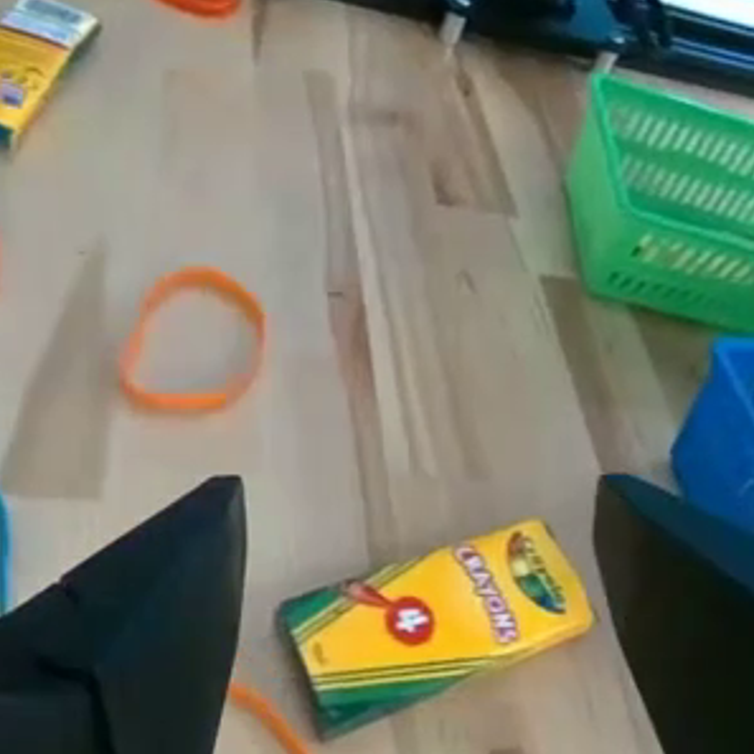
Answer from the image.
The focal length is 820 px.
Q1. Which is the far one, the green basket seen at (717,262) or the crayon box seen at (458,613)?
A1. My answer is the green basket.

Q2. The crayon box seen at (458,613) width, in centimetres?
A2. Around 3.6 centimetres across.

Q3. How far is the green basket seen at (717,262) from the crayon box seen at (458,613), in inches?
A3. roughly 8.2 inches

